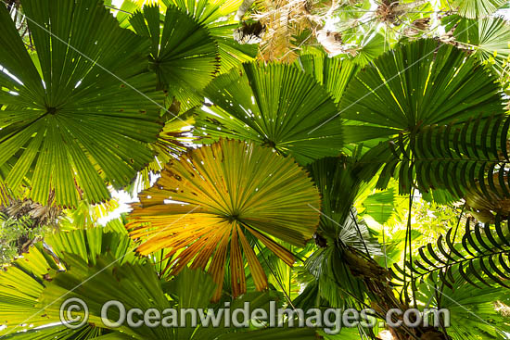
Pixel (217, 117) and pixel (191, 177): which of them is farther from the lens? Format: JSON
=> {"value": "pixel (217, 117)"}
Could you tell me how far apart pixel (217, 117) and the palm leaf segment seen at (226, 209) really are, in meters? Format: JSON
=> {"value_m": 0.58}
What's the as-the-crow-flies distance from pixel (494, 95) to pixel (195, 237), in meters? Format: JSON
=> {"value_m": 1.63}
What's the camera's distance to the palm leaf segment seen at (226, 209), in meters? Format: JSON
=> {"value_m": 1.87}
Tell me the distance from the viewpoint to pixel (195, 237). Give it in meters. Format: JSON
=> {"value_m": 1.90}
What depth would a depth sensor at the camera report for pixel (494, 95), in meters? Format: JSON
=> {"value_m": 1.93}
